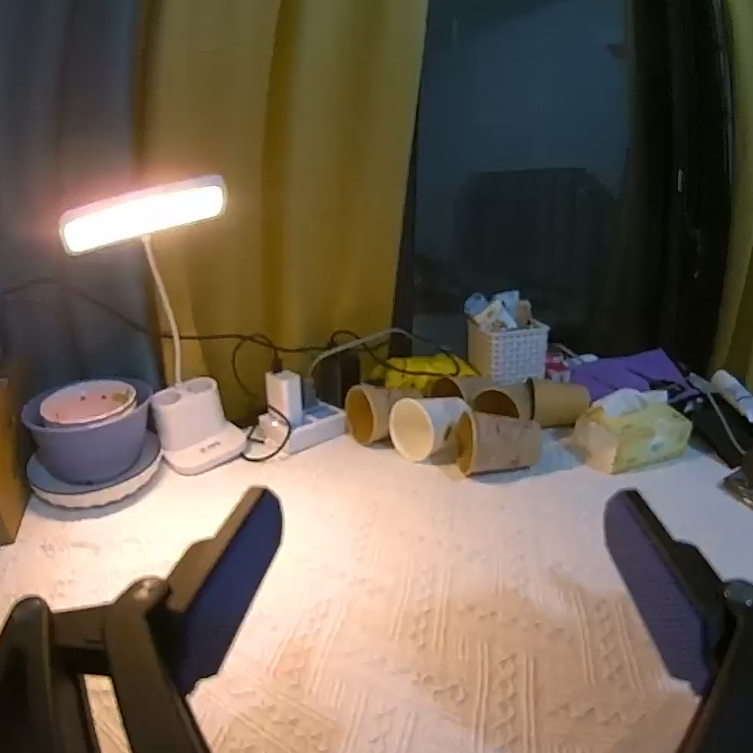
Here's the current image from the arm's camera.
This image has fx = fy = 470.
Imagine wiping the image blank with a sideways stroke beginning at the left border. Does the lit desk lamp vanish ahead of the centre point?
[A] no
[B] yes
B
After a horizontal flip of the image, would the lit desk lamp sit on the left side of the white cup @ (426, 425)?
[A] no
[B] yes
A
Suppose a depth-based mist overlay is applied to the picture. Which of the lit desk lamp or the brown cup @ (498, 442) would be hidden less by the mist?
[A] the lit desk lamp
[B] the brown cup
A
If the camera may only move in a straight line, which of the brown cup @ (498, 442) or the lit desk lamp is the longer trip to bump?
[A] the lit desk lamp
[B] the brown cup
B
